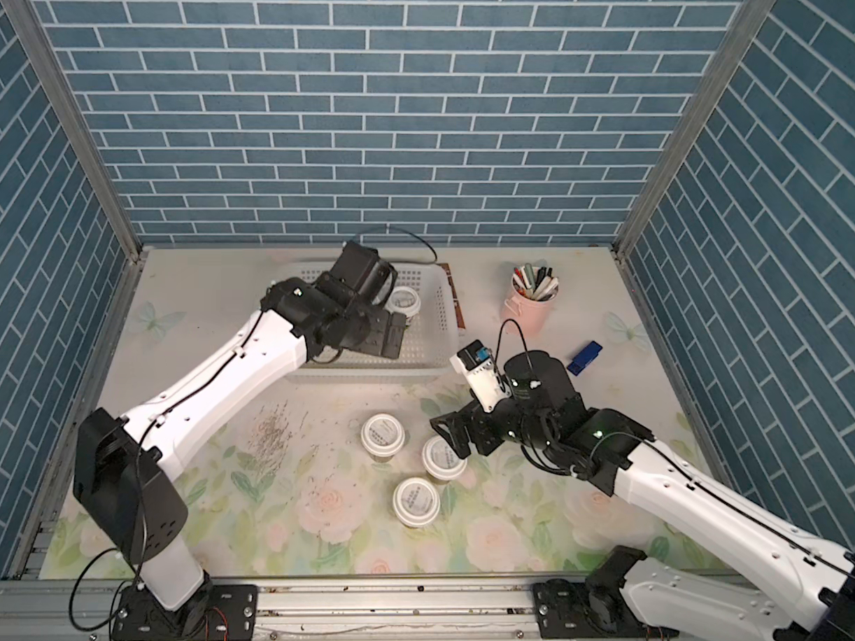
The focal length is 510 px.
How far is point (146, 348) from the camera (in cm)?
105.3
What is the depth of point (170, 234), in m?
1.250
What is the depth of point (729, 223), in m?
0.929
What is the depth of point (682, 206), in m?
1.060
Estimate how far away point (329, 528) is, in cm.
83.0
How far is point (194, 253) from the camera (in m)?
1.226
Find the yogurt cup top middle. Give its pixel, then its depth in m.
(381, 437), 0.863 m
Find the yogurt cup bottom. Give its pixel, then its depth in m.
(416, 501), 0.793 m
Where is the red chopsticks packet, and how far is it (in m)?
(460, 314), 1.091 m
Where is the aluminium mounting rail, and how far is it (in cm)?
(5, 615), 76.1 cm
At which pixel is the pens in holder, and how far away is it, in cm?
(537, 283), 103.9 cm
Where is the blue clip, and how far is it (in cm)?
(583, 359), 101.0 cm
